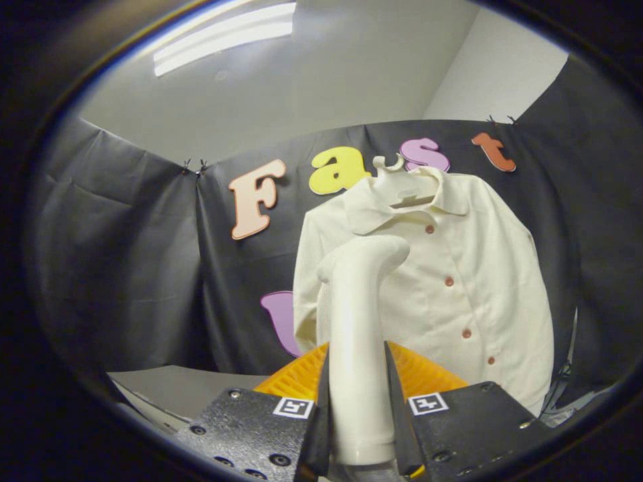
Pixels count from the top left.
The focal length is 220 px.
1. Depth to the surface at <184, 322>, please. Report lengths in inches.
22.6 in
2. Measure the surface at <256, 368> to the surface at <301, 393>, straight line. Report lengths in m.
0.759 m
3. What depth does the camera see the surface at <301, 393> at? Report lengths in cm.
7.8 cm
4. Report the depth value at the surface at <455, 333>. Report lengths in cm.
24.7 cm
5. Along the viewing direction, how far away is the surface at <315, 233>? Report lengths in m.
0.372 m
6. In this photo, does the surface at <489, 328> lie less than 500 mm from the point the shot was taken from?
Yes
